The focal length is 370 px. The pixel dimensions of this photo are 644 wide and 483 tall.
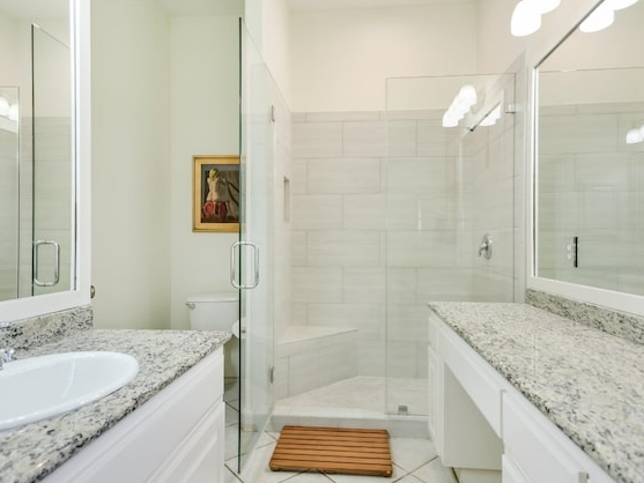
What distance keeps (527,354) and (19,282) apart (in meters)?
1.47

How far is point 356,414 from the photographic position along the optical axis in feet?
7.67

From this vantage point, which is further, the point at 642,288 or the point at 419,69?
the point at 419,69

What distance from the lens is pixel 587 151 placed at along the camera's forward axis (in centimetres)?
151

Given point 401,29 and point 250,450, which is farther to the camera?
point 401,29

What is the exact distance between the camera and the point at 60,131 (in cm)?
127

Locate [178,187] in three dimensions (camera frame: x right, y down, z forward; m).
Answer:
(-1.14, -0.43, 3.01)

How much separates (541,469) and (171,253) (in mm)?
2800

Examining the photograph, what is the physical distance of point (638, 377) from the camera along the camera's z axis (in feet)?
2.77

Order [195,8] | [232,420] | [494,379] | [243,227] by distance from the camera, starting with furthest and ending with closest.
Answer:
[195,8] → [232,420] → [243,227] → [494,379]

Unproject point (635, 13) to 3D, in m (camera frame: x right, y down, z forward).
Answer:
(1.04, -0.75, 1.22)

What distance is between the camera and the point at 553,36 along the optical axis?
5.61ft

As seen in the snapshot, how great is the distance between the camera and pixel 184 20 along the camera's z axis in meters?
2.98

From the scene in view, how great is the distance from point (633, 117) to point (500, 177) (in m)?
1.05

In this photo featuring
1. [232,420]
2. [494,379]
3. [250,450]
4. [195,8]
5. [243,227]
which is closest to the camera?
[494,379]

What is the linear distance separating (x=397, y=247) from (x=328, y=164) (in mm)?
952

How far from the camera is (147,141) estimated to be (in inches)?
106

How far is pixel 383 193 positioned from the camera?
10.1 feet

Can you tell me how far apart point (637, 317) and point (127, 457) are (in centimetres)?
143

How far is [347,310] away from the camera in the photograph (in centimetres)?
310

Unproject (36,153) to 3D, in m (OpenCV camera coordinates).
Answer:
(-0.89, -0.27, 1.18)

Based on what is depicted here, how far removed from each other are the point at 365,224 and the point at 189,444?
2.33 meters

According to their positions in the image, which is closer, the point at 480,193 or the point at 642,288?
the point at 642,288
